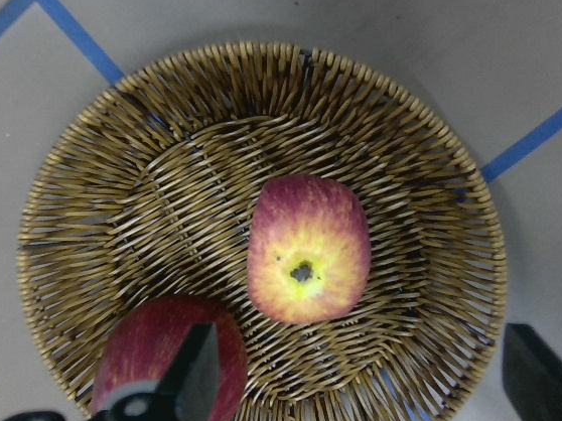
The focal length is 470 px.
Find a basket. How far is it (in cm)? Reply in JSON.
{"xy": [137, 192], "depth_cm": 23.2}
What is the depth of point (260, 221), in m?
0.178
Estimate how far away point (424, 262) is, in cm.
24.4
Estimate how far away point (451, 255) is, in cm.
23.5
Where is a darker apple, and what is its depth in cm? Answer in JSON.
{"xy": [152, 351], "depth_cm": 20.0}
